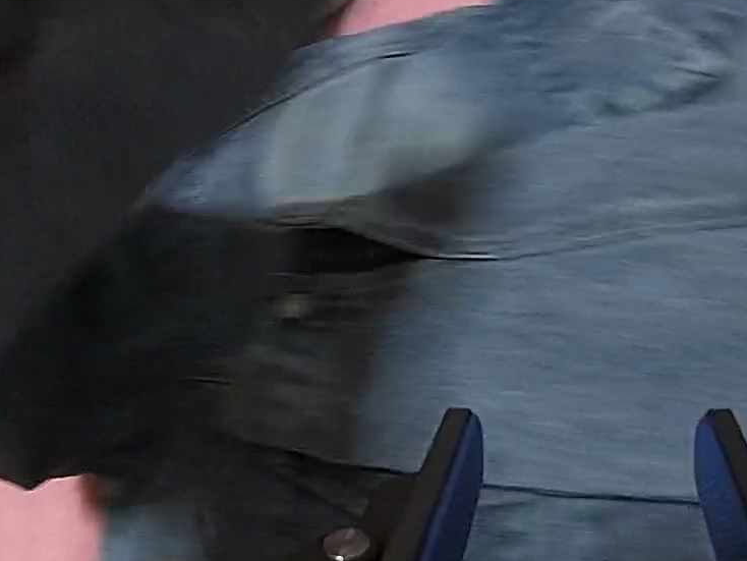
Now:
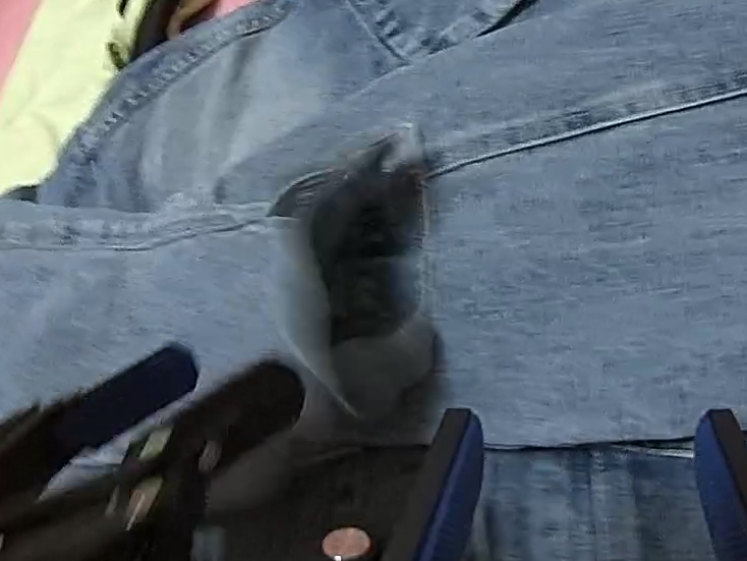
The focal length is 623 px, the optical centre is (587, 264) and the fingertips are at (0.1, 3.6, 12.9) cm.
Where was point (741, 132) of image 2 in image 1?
out of view
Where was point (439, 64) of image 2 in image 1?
[619, 131]
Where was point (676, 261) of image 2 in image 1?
out of view
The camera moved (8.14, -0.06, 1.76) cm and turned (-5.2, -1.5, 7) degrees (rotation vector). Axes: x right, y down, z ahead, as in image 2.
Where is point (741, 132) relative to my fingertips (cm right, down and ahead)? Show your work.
In image 1: out of view, so can't triangulate
Estimated depth ≈ 22.9 cm
Right of the camera ≈ 5.9 cm
Down from the camera ≈ -5.0 cm
Offset = (right, down, depth) − fingertips = (5.9, -5.0, 22.9) − (0.1, 3.6, 12.9) = (5.8, -8.6, 10.0) cm
Would the fingertips close on that exact spot? no
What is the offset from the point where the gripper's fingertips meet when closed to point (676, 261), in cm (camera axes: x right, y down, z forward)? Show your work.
In image 1: out of view, so can't triangulate
Estimated depth ≈ 21.6 cm
Right of the camera = (x − centre x) × depth ÷ focal length = (676 − 587) × 21.6 ÷ 623 = 3.1 cm
Down from the camera = (y − centre y) × depth ÷ focal length = (261 − 264) × 21.6 ÷ 623 = -0.1 cm
Offset = (right, down, depth) − fingertips = (3.1, -0.1, 21.6) − (0.1, 3.6, 12.9) = (3.0, -3.7, 8.7) cm
Would the fingertips close on that exact spot? no
